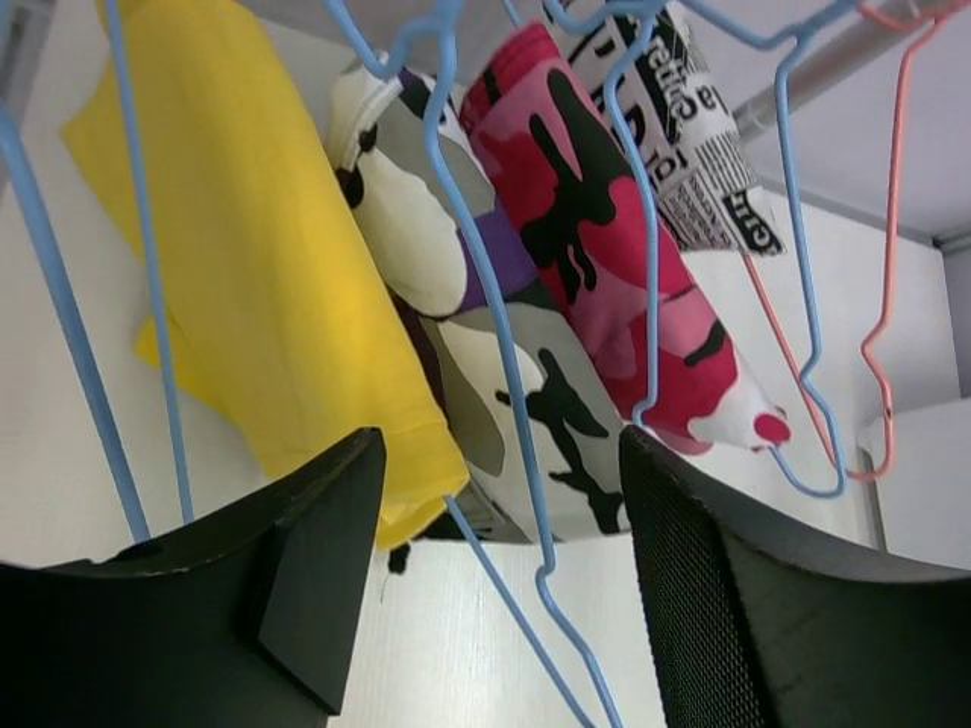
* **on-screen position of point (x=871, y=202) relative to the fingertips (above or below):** Above
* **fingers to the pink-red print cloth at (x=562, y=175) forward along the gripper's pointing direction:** 21.1 cm
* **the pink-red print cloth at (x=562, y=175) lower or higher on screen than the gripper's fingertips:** Higher
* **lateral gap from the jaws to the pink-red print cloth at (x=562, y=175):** Right 3.5 cm
